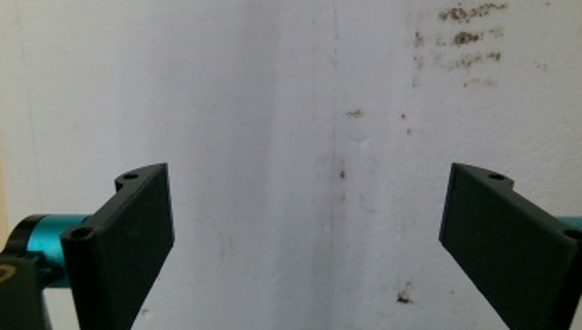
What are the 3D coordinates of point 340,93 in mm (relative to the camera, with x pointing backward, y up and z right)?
(-185, 36, 25)

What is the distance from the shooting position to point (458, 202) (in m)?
0.102

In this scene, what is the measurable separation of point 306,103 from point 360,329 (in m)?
0.128

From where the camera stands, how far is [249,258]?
205 mm

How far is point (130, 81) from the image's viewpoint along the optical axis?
0.199 meters

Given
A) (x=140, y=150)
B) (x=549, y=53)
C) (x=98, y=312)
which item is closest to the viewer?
(x=98, y=312)

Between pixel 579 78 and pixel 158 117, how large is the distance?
206 mm

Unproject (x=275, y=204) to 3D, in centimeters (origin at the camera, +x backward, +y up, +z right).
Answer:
(-19.8, -2.2, -0.9)

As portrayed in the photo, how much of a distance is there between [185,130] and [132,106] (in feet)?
0.111

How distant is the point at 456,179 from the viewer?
10.4 centimetres

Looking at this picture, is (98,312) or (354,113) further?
(354,113)

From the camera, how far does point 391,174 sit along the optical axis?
0.617 ft

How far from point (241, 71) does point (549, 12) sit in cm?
14.4

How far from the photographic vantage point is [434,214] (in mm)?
189

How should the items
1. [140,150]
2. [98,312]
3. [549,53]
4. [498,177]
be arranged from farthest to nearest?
[140,150]
[549,53]
[498,177]
[98,312]

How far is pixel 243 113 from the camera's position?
0.193m

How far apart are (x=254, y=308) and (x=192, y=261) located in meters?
0.046

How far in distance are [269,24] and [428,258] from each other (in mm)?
145

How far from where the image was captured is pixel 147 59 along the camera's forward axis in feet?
0.643

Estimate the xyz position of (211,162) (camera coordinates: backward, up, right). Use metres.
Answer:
(-0.200, 0.001, -0.044)

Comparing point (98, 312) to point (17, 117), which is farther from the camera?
point (17, 117)

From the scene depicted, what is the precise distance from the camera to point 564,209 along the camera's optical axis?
180 mm

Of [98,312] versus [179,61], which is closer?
[98,312]
